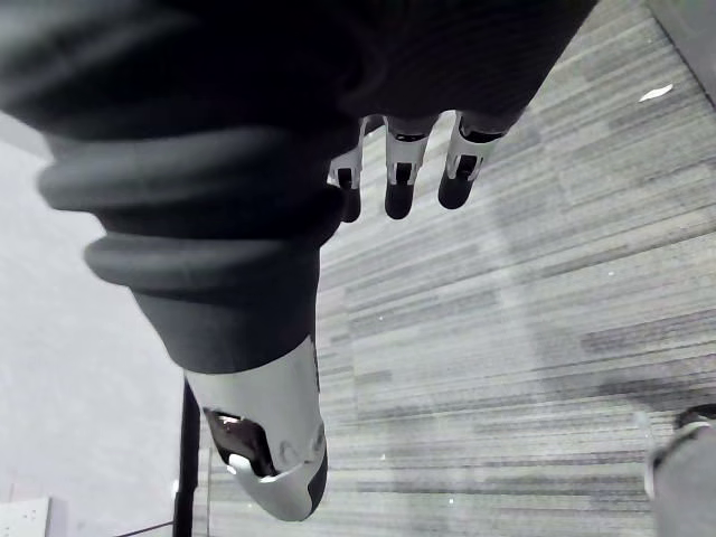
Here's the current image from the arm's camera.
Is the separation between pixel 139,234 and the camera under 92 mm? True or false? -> True
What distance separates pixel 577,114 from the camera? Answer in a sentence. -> From where the picture was taken, pixel 577,114 is about 627 mm away.
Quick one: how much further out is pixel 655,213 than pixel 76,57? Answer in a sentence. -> Pixel 655,213 is more remote from the camera than pixel 76,57 by 493 mm.
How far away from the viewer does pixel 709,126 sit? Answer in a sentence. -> The distance from the camera to pixel 709,126 comes out to 512 mm.
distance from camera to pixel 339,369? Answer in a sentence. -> The depth at pixel 339,369 is 785 mm.
